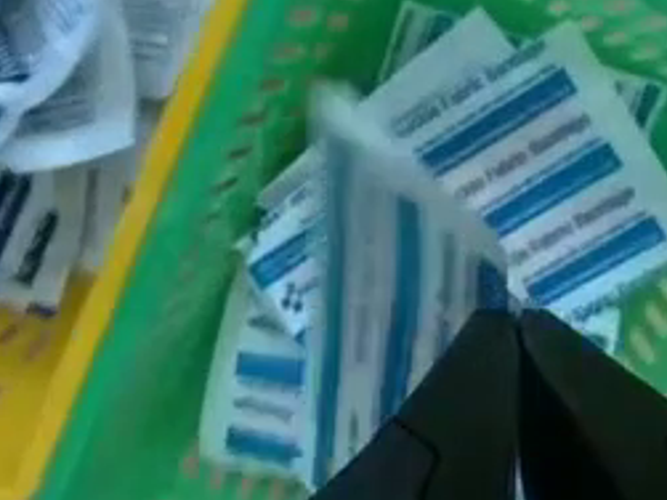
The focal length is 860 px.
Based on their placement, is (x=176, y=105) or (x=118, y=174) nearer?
(x=176, y=105)

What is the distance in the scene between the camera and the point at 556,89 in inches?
6.86

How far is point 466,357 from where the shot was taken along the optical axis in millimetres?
92

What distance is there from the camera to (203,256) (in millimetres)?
181

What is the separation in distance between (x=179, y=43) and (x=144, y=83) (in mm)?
10

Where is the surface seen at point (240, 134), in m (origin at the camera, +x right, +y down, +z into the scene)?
(-0.016, -0.021, 0.162)

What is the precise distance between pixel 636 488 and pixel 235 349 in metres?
0.14

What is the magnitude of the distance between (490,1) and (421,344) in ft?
0.26

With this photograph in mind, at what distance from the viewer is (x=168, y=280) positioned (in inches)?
6.55

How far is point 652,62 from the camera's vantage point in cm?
17.5

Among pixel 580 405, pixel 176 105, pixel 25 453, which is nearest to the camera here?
pixel 580 405

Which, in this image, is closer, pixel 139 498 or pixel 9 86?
pixel 9 86

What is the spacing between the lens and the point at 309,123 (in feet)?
0.62

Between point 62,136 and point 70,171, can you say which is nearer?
point 62,136

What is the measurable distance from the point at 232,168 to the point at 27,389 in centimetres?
7.0

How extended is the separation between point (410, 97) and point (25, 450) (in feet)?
0.33

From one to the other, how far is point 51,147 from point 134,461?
7.3 cm

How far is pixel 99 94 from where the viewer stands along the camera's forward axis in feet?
0.54

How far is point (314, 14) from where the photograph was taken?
0.16m

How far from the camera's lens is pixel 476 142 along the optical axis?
0.18 m

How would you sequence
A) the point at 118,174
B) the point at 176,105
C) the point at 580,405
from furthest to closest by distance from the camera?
1. the point at 118,174
2. the point at 176,105
3. the point at 580,405

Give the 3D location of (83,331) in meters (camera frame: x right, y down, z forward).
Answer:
(-0.044, 0.014, 0.162)

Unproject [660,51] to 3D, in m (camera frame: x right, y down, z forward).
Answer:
(0.066, -0.040, 0.166)
